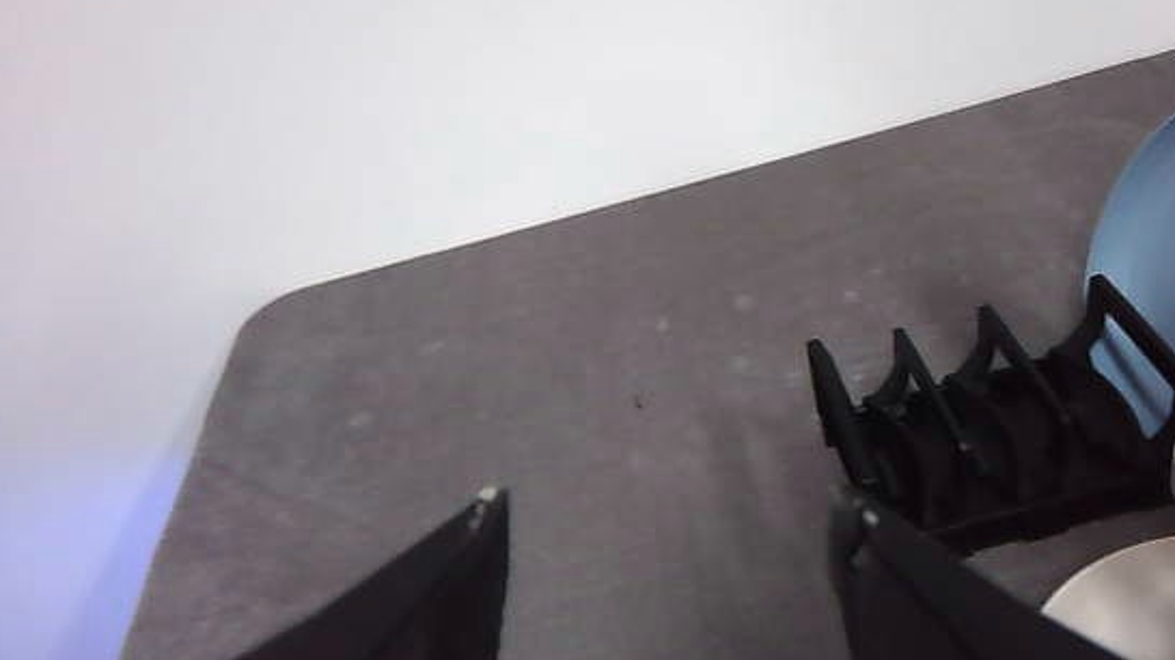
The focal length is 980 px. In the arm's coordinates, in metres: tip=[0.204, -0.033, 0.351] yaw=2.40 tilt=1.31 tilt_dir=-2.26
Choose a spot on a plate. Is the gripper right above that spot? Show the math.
Plate: pixel (1152, 596)
Going straight down, the gripper lands: below the picture
Gap right in the picture ≈ 0.169 m
Gap up in the picture ≈ 0.214 m
Picture right, in the arm's axes = (cos(yaw), sin(yaw)) = (cos(2.40), sin(2.40)) = (-0.737, 0.675)
Picture up, in the arm's axes = (-sin(yaw), cos(yaw)) = (-0.675, -0.737)
Move = gap right × picture right + gap up × picture up = 0.169 × (-0.737, 0.675) + 0.214 × (-0.675, -0.737) = (-0.269, -0.044) m
Target = tip + move = (0.204, -0.033) + (-0.269, -0.044) = (-0.065, -0.077) m
Distance to move = √((-0.269)² + (-0.044)²) = 0.273 m
Lined up (within 0.02 m)? 0.273 ≥ 0.02, so no
